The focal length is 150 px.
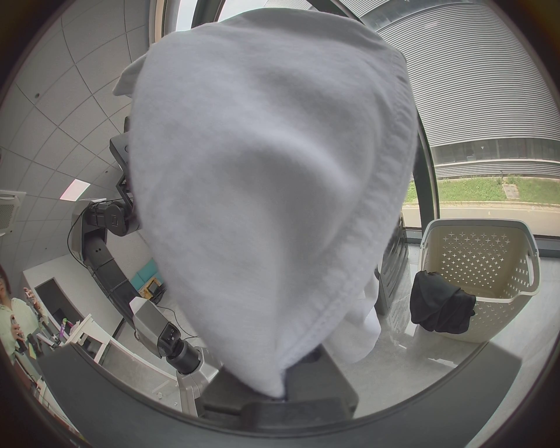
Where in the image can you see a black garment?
(440, 303)

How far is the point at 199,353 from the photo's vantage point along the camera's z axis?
0.340 meters

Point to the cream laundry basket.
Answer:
(495, 257)

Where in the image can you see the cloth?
(262,192)
